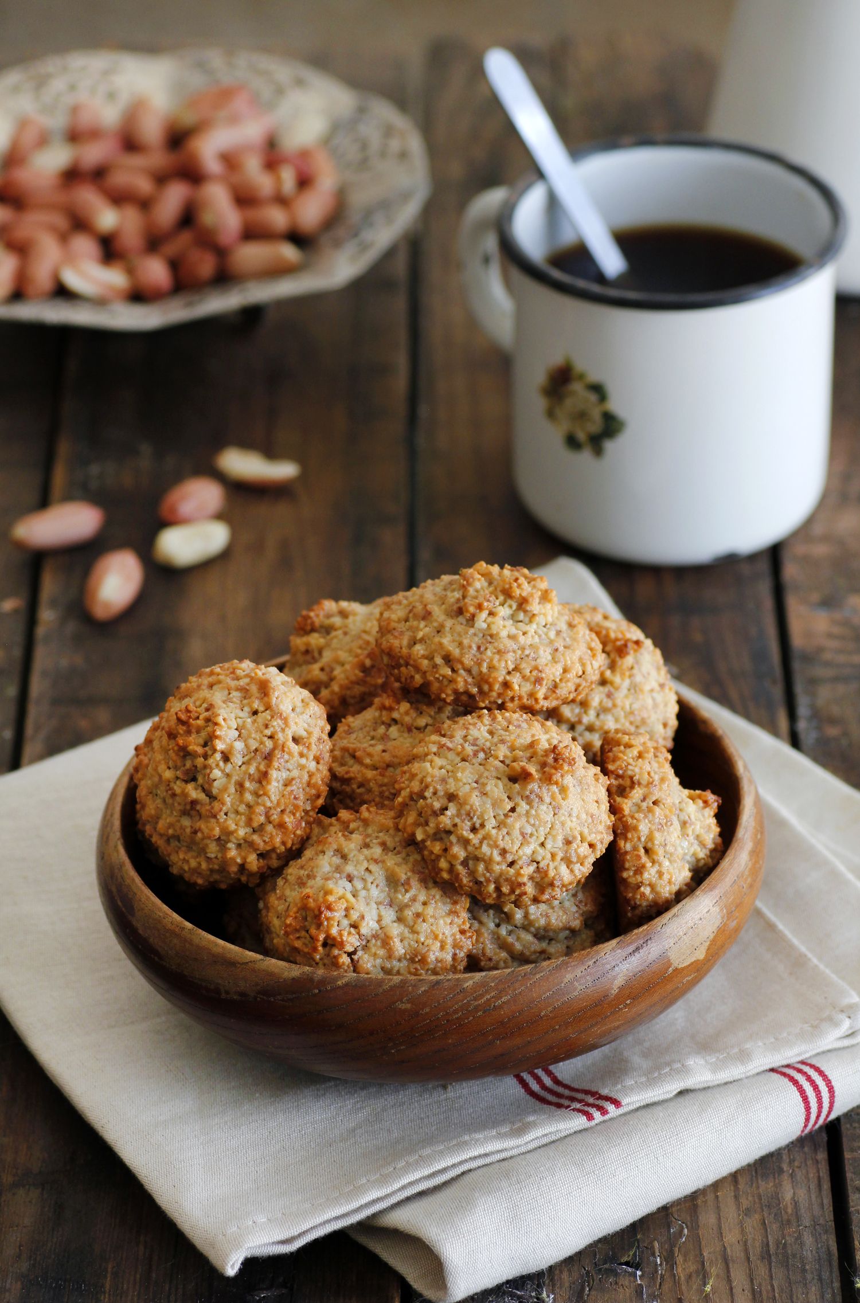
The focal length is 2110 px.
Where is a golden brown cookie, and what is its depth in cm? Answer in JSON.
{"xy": [488, 640], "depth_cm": 44.2}
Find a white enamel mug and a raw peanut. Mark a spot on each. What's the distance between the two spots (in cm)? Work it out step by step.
White enamel mug: at (663, 363), depth ≈ 55.7 cm
Raw peanut: at (58, 527), depth ≈ 61.1 cm
Offset in the image plane ≈ 17.4 cm
Depth offset = 61.1 − 55.7 = 5.4 cm
Total distance = √(offset in the image plane² + depth offset²) = √(17.4² + 5.4²) = 18.2 cm
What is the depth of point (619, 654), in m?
0.459
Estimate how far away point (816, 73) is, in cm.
64.5
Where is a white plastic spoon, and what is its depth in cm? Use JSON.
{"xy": [551, 158], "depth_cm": 58.6}
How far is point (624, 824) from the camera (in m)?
0.435
